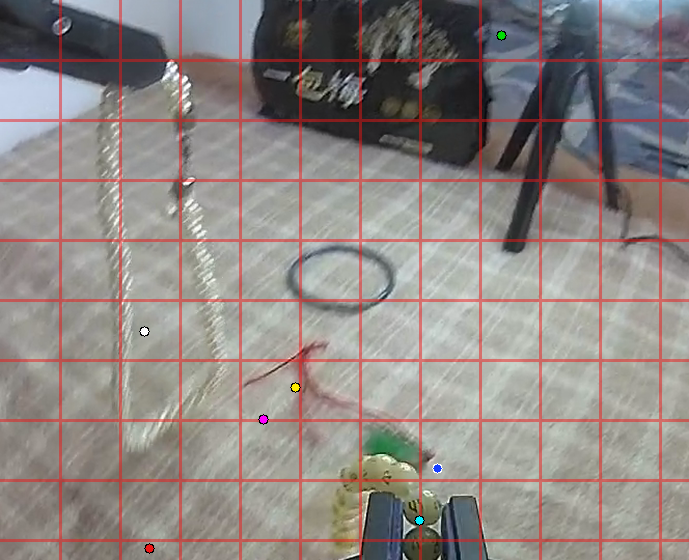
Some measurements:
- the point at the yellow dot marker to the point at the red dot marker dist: 0.120m
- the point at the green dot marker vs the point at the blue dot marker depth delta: 0.748m
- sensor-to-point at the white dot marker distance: 0.378m
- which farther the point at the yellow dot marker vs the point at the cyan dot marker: The point at the yellow dot marker
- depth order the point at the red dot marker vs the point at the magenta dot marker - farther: The point at the magenta dot marker
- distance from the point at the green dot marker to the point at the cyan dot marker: 1.073m
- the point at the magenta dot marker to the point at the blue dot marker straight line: 0.093m
